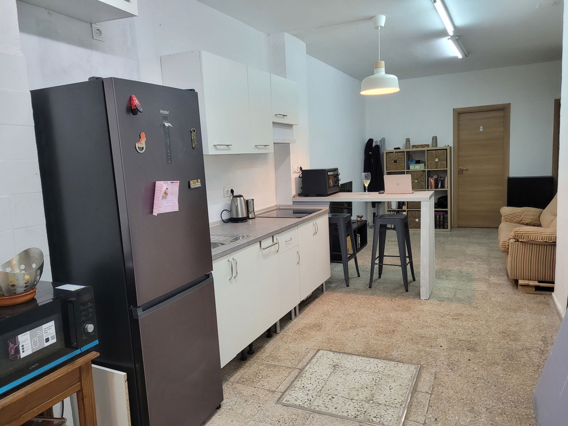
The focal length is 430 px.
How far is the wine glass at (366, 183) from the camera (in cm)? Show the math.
Edges: (366, 172), (366, 194)
Physical size ≈ 24.0 cm
Size in pixels = 194 − 172 = 22 px
Depth = focal length × physical size / size in pixels = 430 × 24.0 / 22 = 469.1 cm
